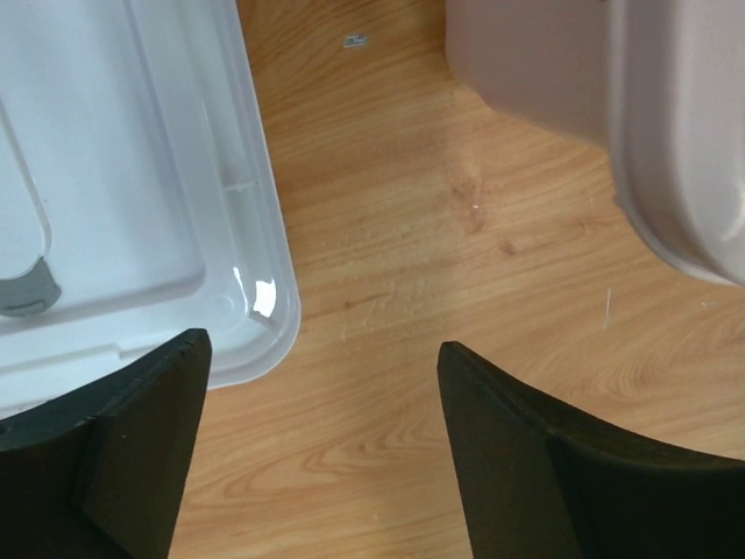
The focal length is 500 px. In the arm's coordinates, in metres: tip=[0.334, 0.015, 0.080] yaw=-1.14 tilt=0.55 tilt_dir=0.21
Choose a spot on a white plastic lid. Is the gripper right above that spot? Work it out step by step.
White plastic lid: at (45, 150)
Going straight down, the gripper lands at: (302, 271)
Error right in the picture ≈ -0.096 m
Error up in the picture ≈ 0.052 m
Picture right, in the arm's axes = (cos(yaw), sin(yaw)) = (cos(-1.14), sin(-1.14)) = (0.418, -0.909)
Picture up, in the arm's axes = (-sin(yaw), cos(yaw)) = (0.909, 0.418)
Move = error right · picture right + error up · picture up = -0.096 · (0.418, -0.909) + 0.052 · (0.909, 0.418) = (0.007, 0.109) m
New position = tip + move = (0.334, 0.015) + (0.007, 0.109) = (0.341, 0.124) m
Distance to move = √(0.007² + 0.109²) = 0.109 m
Lined up (within 0.02 m)? 0.109 ≥ 0.02, so no
